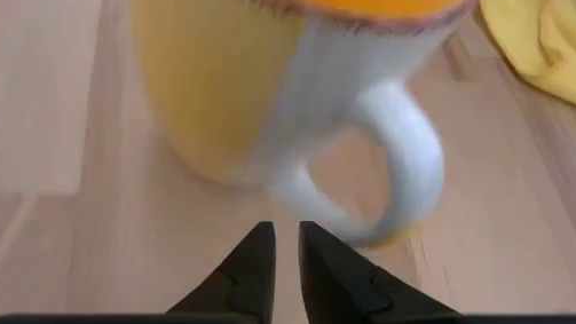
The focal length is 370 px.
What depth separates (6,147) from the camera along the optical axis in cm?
13.3

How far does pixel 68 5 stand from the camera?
0.571 feet

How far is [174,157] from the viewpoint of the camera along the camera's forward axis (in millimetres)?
155

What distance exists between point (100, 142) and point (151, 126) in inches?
0.88

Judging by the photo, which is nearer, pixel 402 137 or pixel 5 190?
pixel 402 137

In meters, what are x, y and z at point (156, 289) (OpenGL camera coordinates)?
(-0.047, -0.046, -0.129)

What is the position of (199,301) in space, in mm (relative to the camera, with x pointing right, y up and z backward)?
(-15, -23, -60)

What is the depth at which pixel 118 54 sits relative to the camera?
0.170 meters

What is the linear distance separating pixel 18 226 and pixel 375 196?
0.149 m

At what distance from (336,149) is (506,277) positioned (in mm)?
102

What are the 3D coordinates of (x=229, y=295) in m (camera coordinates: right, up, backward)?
(-0.010, -0.023, -0.062)

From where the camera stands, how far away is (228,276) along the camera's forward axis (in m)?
0.069

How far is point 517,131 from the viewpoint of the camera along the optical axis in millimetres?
241

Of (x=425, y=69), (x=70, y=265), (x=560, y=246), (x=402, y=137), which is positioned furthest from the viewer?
(x=425, y=69)

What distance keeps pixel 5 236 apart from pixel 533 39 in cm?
34.1

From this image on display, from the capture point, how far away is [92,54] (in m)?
0.166

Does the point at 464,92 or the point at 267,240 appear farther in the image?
the point at 464,92

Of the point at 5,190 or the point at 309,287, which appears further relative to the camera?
the point at 5,190

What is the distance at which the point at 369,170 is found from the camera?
188mm

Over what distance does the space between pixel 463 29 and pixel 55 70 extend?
26.3cm

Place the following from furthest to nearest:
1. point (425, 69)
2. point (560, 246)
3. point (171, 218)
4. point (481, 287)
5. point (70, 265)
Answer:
point (425, 69) → point (560, 246) → point (481, 287) → point (171, 218) → point (70, 265)

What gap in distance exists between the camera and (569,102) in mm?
276

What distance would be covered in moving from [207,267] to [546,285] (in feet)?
0.548
